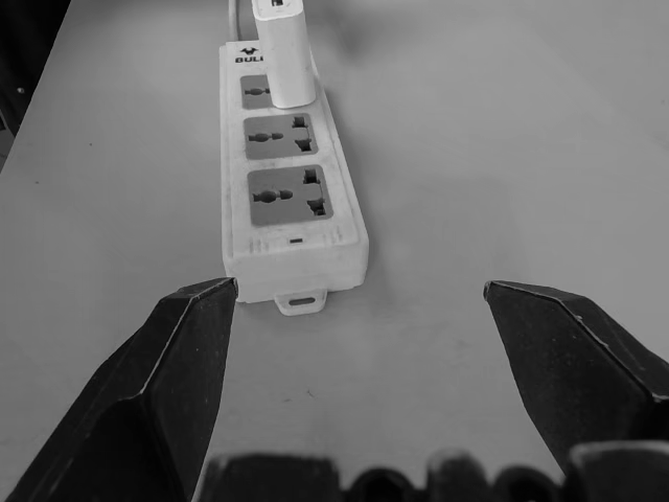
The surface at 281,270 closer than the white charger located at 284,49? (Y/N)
Y
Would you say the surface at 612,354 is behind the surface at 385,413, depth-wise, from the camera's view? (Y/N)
N
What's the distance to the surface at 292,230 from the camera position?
roughly 16.8cm
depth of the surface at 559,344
roughly 7.4cm
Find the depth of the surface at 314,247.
roughly 16.3cm
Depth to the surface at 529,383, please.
roughly 8.3cm
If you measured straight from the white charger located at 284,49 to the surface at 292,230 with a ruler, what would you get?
roughly 9.2cm
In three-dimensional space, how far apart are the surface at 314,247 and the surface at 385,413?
roughly 6.9cm
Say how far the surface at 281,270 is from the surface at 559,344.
roughly 11.1cm
